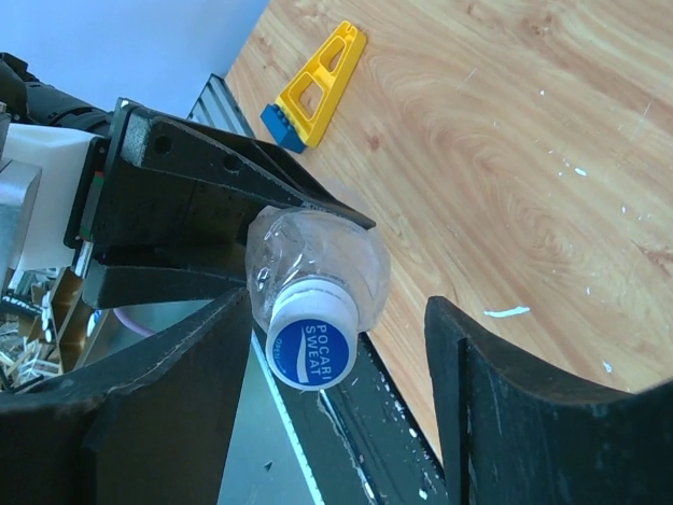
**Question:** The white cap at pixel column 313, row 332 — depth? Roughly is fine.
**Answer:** 16 centimetres

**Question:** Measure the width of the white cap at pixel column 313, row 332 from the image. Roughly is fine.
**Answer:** 3 centimetres

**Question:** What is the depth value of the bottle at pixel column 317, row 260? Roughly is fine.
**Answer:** 19 centimetres

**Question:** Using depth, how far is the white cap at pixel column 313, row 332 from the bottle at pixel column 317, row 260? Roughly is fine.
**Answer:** 4 centimetres

